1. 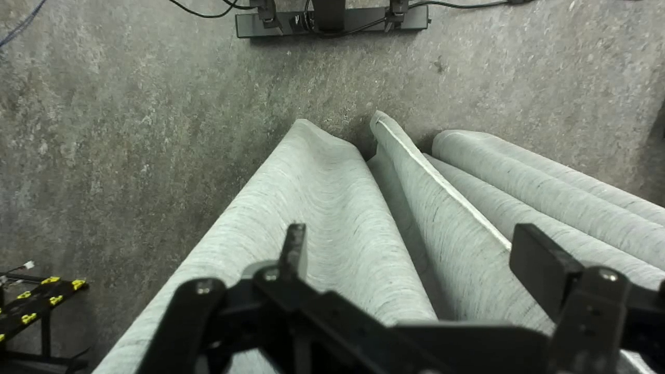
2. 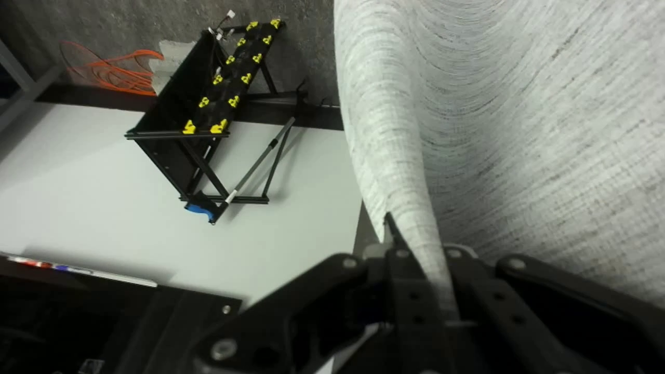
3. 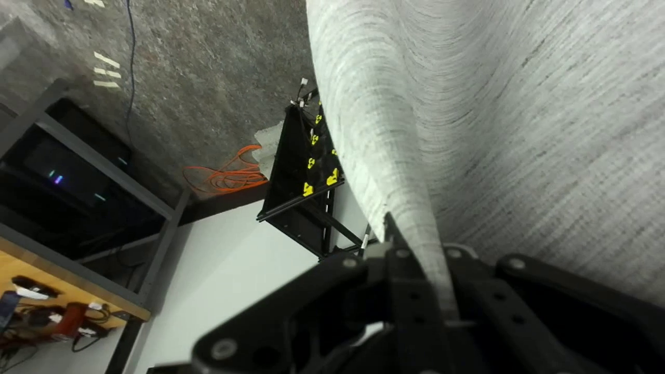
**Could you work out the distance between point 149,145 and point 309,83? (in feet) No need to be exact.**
approximately 4 ft

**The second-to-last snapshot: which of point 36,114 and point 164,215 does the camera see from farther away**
point 36,114

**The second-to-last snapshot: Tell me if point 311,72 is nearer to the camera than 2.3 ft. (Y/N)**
N

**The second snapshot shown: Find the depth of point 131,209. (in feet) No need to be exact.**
approximately 6 ft

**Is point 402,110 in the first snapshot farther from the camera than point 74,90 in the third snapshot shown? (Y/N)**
N

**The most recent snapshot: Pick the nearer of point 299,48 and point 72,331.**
point 299,48

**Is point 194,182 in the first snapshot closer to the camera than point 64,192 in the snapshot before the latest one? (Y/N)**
Y

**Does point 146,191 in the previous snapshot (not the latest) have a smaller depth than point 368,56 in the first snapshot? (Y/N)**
N

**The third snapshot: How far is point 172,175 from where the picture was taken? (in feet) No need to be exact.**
approximately 8 ft

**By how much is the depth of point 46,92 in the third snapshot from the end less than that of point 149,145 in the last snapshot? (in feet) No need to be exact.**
3 ft

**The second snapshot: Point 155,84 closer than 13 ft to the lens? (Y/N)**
Y

